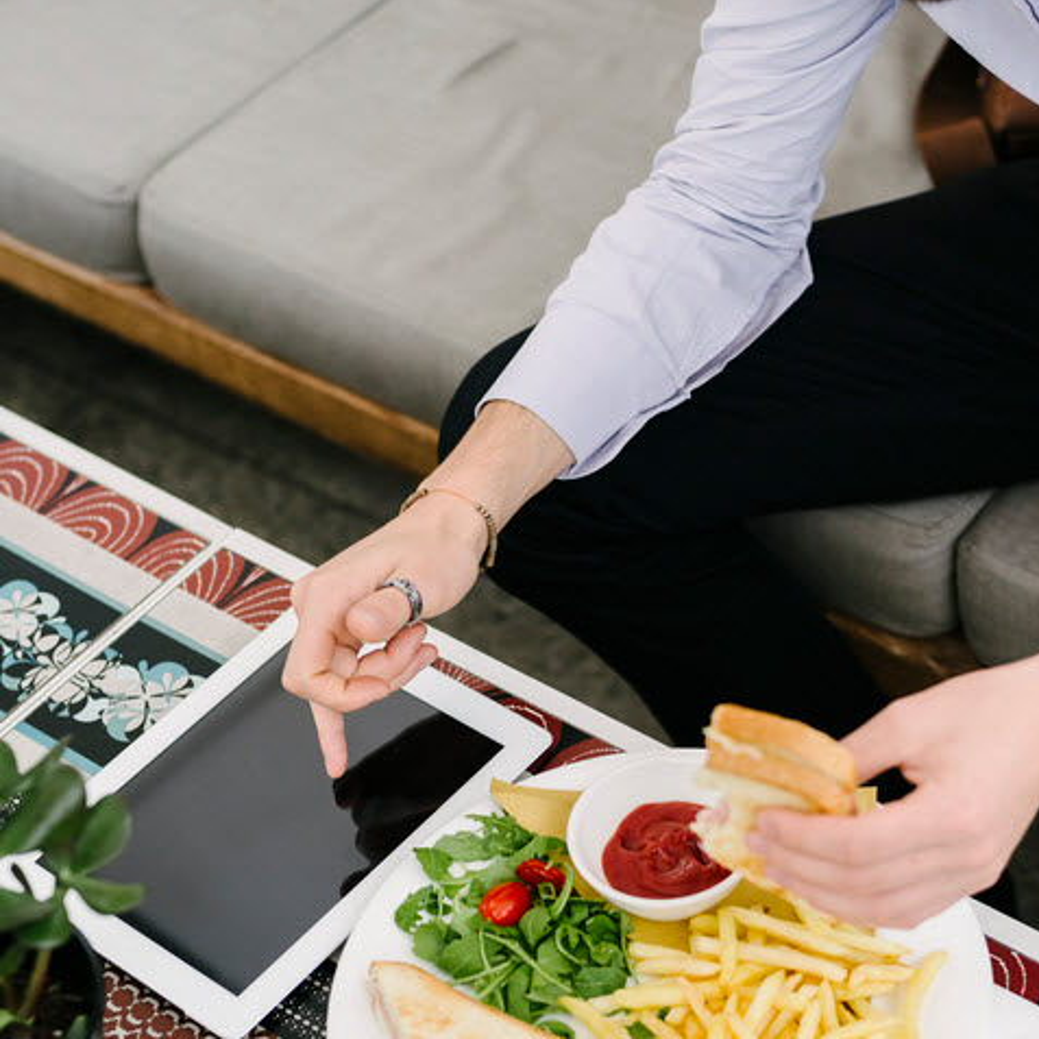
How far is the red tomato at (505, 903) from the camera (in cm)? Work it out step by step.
Edges: (479, 903), (531, 903)
Real size ≈ 3.4 cm
Apparent size = 531 - 479 = 52 px
Focal length ≈ 1600 px
Depth = focal length * real size / apparent size = 1600 * 3.4 / 52 = 104.6 cm
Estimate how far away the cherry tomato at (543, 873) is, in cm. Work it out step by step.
Edges: (515, 868), (565, 883)
Real size ≈ 3.4 cm
Apparent size = sqrt((565 - 515)^2 + (883 - 868)^2) = 52 px
Depth = focal length * real size / apparent size = 1600 * 3.4 / 52 = 104.6 cm
